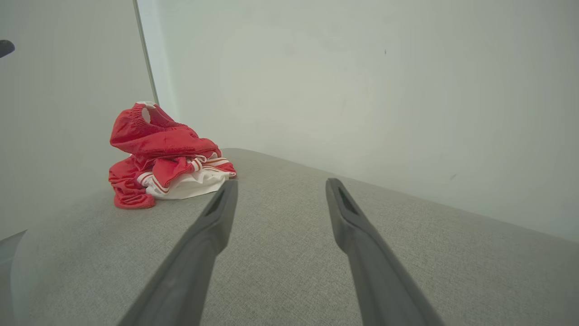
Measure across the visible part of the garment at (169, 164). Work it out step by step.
Real size ≈ 17.3 cm
Opposite edges: (154, 104), (178, 199)
Size in the image = √((178 − 154)² + (199 − 104)²) = 98 px
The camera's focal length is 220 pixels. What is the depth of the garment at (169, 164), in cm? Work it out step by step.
Distance from the camera = focal length × real size ÷ size in the image = 220 × 17.3 ÷ 98 = 38.8 cm
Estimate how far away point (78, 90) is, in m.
0.81
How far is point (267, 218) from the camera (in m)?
0.32
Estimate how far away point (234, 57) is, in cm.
75.2
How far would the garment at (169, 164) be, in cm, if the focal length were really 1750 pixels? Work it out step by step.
Distance from the camera = focal length × real size ÷ size in the image = 1750 × 17.3 ÷ 98 = 308.9 cm
